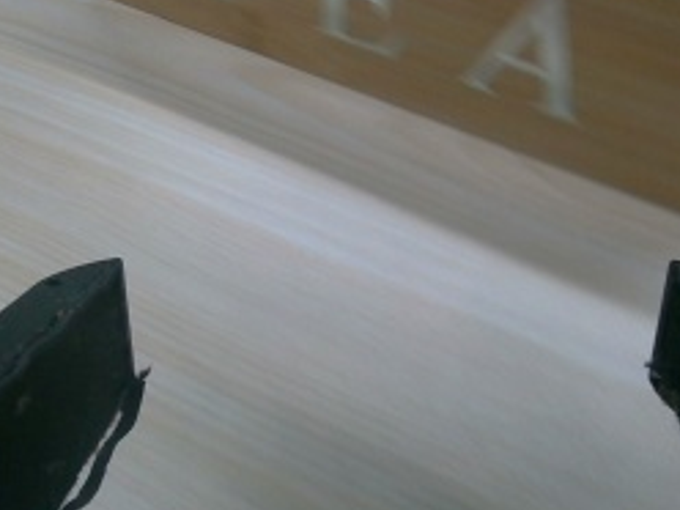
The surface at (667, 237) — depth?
16.5 cm
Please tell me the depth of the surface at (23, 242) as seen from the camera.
16.7 cm
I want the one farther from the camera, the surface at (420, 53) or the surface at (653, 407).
the surface at (420, 53)
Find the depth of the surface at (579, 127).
16.3 cm
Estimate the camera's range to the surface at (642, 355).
14.7 cm
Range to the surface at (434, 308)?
15.5 cm
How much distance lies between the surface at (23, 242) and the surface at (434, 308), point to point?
11.6 cm
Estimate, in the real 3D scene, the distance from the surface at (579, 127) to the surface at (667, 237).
3.9 cm
